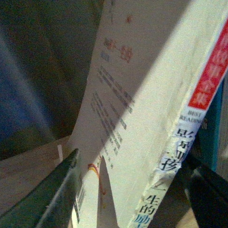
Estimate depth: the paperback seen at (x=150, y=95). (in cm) 8.6 centimeters.
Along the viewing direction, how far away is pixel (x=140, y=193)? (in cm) 8.4 centimeters.
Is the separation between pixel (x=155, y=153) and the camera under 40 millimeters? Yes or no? No.
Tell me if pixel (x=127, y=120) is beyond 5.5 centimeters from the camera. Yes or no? Yes.
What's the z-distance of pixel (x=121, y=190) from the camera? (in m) 0.101 meters.
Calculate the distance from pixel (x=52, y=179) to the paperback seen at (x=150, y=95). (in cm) 5.5 centimeters.
